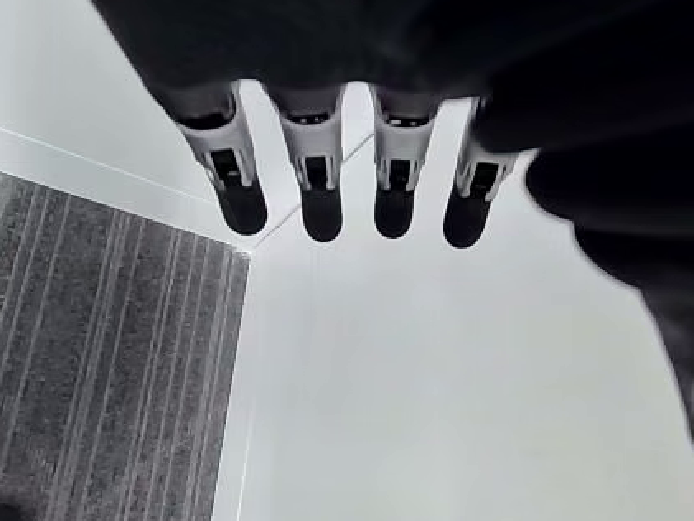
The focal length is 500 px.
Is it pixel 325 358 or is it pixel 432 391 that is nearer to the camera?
pixel 432 391

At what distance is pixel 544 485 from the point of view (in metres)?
0.213

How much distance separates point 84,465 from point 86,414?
0.174ft

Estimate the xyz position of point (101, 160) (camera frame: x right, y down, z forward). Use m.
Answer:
(-0.260, -0.106, 0.574)

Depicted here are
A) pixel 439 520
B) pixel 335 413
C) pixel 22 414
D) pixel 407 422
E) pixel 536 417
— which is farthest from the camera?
pixel 22 414

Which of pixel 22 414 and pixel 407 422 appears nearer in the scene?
pixel 407 422

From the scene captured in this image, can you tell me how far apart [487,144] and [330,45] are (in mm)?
24

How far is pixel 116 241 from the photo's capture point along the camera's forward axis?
619 mm

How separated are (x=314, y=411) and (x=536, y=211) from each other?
0.920ft

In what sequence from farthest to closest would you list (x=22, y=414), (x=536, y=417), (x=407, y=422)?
(x=22, y=414) > (x=407, y=422) > (x=536, y=417)

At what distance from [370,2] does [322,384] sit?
413mm

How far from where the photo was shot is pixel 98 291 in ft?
1.965

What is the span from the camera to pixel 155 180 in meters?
0.600

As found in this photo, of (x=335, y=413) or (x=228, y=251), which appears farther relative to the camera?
(x=228, y=251)

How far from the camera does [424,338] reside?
328 millimetres

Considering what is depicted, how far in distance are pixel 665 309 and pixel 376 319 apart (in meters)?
0.329

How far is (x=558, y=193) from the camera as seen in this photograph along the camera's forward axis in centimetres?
6.2

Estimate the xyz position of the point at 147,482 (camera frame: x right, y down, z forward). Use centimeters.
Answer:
(-22.1, 24.8, 57.0)

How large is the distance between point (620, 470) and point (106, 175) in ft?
1.899

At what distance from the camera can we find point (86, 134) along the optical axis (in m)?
0.521

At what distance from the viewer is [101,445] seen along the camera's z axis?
0.560m

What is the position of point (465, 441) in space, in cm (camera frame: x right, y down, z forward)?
(6.6, 10.0, 26.7)

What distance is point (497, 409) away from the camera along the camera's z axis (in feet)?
0.825
